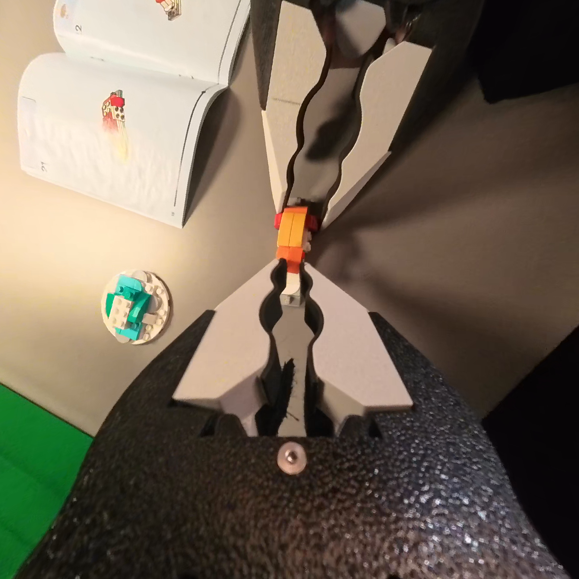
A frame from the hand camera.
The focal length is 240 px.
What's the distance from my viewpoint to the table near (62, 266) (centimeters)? Looks like 22.6 cm.
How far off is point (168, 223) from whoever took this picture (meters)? That's 0.207 m.
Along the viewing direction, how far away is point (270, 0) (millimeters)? Its depth is about 105 mm.
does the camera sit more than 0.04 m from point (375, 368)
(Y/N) Y
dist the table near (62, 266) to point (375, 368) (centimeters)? About 28.6 cm, straight-line.
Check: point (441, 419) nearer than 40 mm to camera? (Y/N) N
